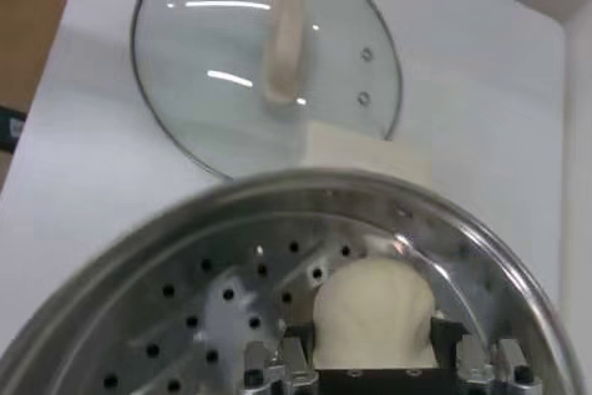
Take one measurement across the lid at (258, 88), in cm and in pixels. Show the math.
True span ~ 27.9 cm
Edge pixels: (141, 88), (400, 88)
Span in the image = 400 - 141 = 259 px
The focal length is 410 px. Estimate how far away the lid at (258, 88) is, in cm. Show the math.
Depth = focal length * true span / span in the image = 410 * 27.9 / 259 = 44.2 cm
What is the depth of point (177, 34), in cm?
41.2
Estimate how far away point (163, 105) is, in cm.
39.6
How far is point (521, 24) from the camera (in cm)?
57.9
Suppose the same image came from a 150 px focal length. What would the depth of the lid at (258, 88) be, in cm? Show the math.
Depth = focal length * true span / span in the image = 150 * 27.9 / 259 = 16.2 cm
